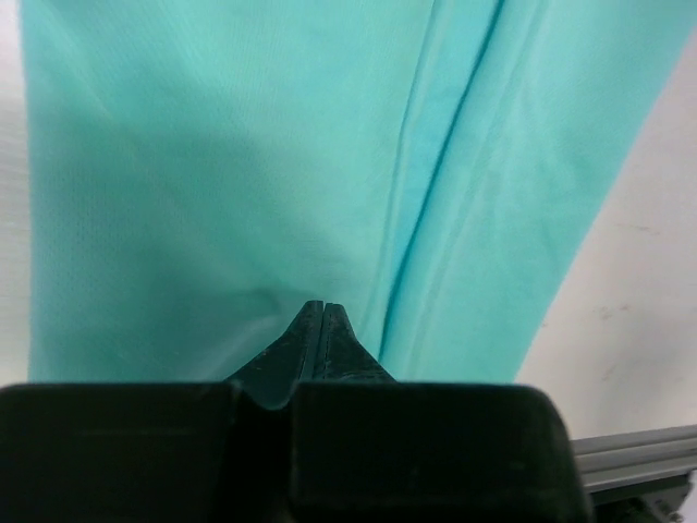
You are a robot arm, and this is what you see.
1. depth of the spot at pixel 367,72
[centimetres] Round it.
about 15 cm
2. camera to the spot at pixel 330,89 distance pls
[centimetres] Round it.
about 15 cm
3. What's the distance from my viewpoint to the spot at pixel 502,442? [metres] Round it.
about 0.03 m
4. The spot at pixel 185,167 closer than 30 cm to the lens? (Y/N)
Y
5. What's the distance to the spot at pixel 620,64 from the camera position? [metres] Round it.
about 0.19 m
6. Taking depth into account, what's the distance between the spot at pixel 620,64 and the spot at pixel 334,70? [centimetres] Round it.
about 13 cm
